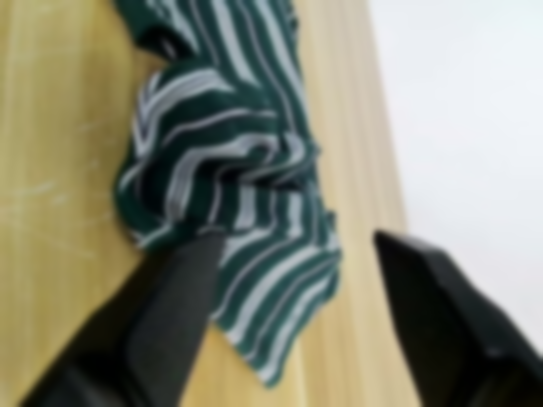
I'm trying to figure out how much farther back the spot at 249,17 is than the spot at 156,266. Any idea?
about 128 millimeters
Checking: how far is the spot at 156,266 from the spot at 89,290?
about 62 millimeters
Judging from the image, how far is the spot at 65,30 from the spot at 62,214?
about 80 millimeters
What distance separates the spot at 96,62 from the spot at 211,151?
about 65 millimeters
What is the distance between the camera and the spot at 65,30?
about 116 millimeters
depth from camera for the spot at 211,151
about 124 millimeters
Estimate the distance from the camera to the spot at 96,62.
about 123 millimeters
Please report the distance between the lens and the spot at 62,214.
about 103 millimeters
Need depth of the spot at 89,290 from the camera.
about 104 millimeters
